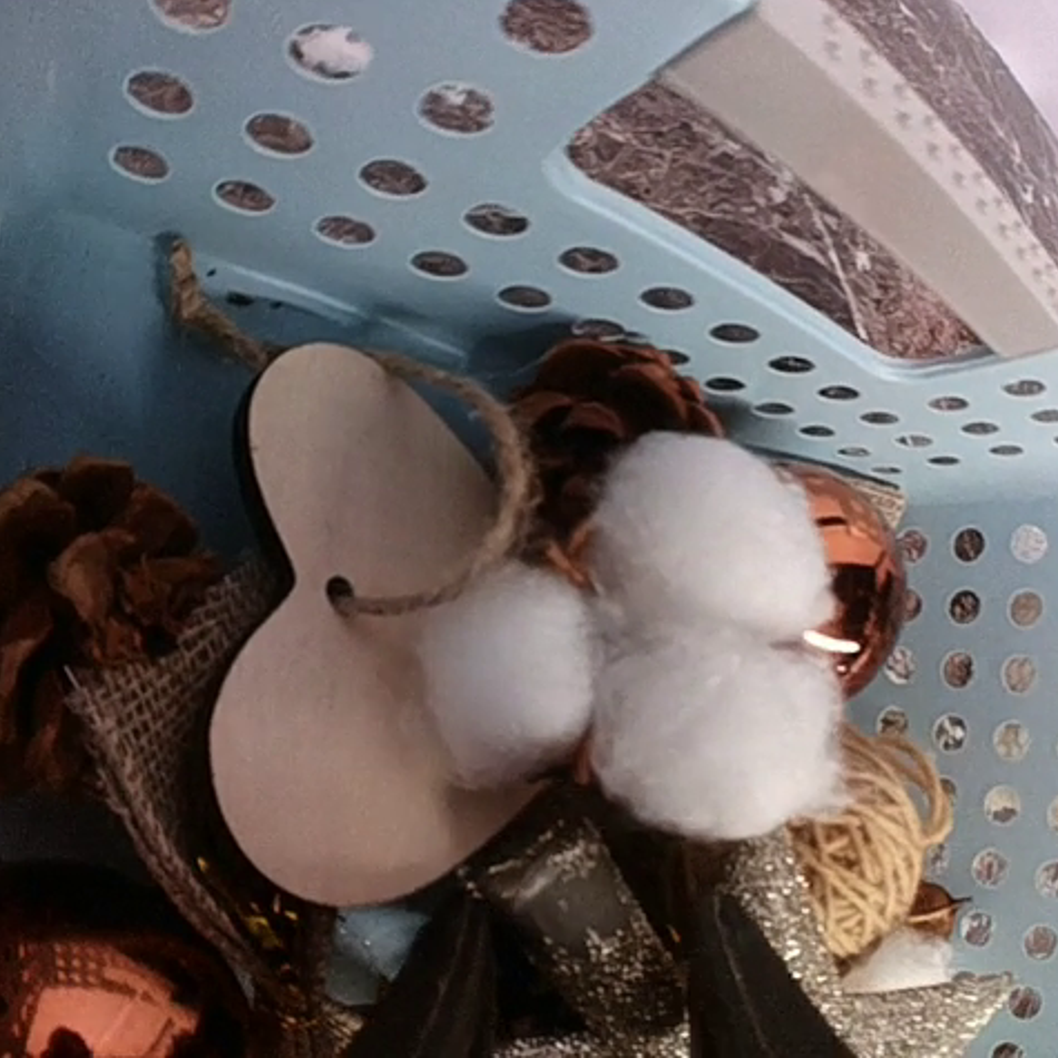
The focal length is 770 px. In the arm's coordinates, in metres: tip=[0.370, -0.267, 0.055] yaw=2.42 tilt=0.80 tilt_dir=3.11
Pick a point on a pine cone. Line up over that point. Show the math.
Pine cone: pixel (81, 569)
Spot straight below the gripper: (591, 931)
Offset right in the image ≈ -0.059 m
Offset up in the image ≈ 0.048 m
Image right, in the arm's axes = (cos(yaw), sin(yaw)) = (cos(2.42), sin(2.42)) = (-0.751, 0.661)
Image up, in the arm's axes = (-sin(yaw), cos(yaw)) = (-0.661, -0.751)
Move = offset right × image right + offset up × image up = -0.059 × (-0.751, 0.661) + 0.048 × (-0.661, -0.751) = (0.013, -0.075) m
Target = tip + move = (0.370, -0.267) + (0.013, -0.075) = (0.383, -0.342) m
Length of the move = √(0.013² + (-0.075)²) = 0.076 m
Lined up before the move (within 0.02 m)? 0.076 ≥ 0.02, so no
